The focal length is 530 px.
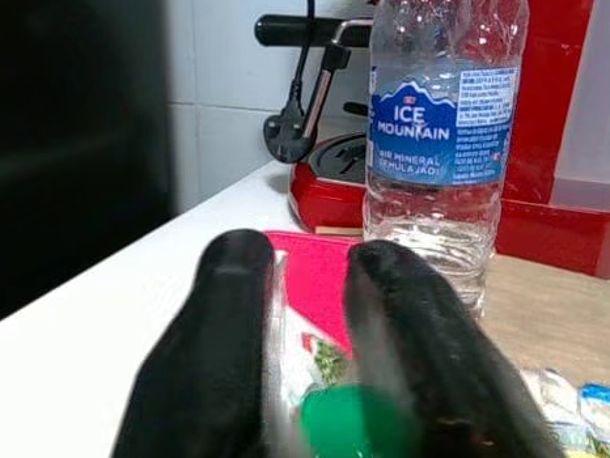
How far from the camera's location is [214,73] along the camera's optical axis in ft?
2.072

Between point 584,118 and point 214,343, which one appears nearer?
point 214,343

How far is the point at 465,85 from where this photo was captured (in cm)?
20.5

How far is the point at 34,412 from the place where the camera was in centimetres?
22.3

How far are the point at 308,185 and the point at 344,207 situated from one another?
0.037 m

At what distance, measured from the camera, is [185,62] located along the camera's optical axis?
2.091 ft

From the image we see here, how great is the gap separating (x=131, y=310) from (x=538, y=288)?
24.1 cm

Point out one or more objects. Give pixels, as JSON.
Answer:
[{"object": "clear water bottle", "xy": [447, 122]}, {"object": "green cap", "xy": [354, 436]}]

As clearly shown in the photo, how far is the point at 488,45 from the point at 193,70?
50.0 cm

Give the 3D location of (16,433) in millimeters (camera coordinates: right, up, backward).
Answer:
(-119, -84, -212)

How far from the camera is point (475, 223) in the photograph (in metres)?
0.236

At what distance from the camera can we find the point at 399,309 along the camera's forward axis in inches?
2.94

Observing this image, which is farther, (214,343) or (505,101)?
(505,101)

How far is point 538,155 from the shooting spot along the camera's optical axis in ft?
1.085

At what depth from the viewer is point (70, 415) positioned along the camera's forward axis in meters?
0.223

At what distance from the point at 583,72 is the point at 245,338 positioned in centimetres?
31.3

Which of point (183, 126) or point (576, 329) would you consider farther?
point (183, 126)

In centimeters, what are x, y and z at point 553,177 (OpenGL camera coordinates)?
(15.1, 3.2, -33.4)
